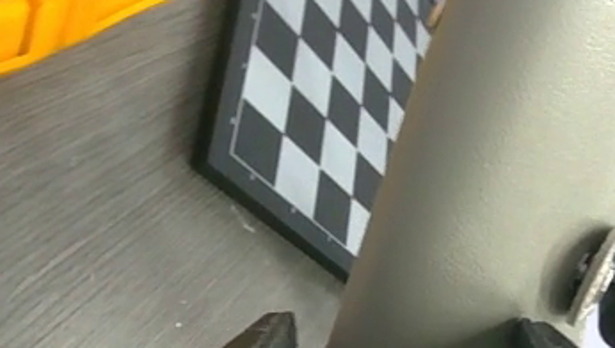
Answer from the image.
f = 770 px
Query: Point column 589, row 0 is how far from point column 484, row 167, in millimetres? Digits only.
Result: 32
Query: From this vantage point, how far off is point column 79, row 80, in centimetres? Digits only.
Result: 34.6
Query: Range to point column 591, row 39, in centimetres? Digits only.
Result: 12.3
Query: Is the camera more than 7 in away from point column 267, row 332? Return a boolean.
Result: false
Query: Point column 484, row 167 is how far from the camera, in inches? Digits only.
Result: 5.1
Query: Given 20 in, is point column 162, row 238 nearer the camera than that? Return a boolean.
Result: true
